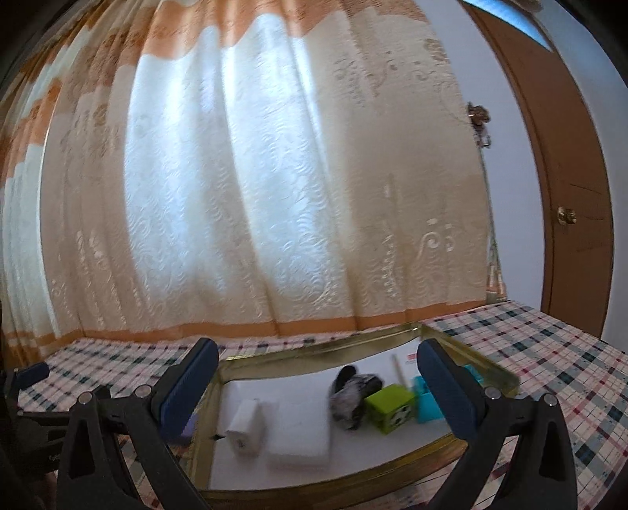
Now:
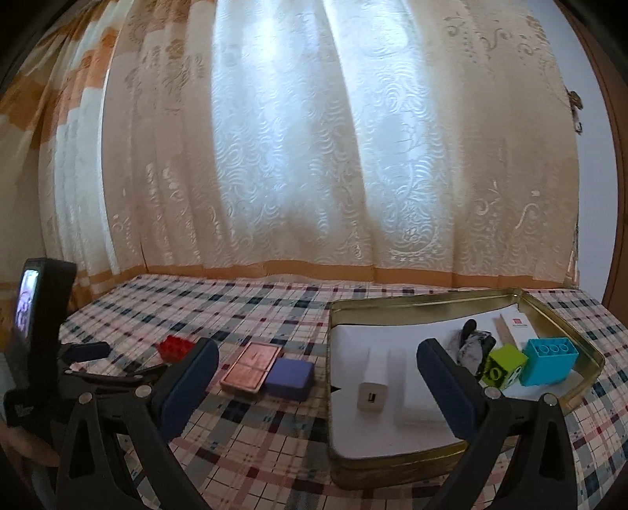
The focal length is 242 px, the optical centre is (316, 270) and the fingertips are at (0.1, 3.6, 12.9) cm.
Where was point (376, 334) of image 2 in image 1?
[264, 387]
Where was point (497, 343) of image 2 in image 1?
[386, 383]
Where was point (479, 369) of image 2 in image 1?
[356, 413]
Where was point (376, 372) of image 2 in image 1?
[242, 421]
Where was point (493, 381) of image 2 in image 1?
[377, 422]
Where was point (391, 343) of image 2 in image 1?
[278, 393]
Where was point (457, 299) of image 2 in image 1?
[352, 343]
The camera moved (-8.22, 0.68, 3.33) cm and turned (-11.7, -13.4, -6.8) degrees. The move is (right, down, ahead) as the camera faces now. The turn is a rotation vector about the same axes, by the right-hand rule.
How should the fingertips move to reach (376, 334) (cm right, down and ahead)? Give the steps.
Same point in image 1: (264, 387)
Lens distortion: too large to triangulate
Depth ~ 27.3 cm
Right of the camera ~ 7.1 cm
Down from the camera ~ 7.6 cm
From the fingertips = (right, down, depth) - fingertips = (7.1, 7.6, 27.3) - (0.1, 3.6, 12.9) = (7.0, 4.0, 14.4) cm
If I closed now, would that point be between the fingertips? no
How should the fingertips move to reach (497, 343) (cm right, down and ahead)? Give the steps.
Same point in image 1: (386, 383)
Lens distortion: too large to triangulate
Depth ~ 22.9 cm
Right of the camera ~ 22.4 cm
Down from the camera ~ 9.0 cm
From the fingertips = (right, down, depth) - fingertips = (22.4, 9.0, 22.9) - (0.1, 3.6, 12.9) = (22.3, 5.4, 10.0) cm
If I closed now, would that point be between the fingertips? no
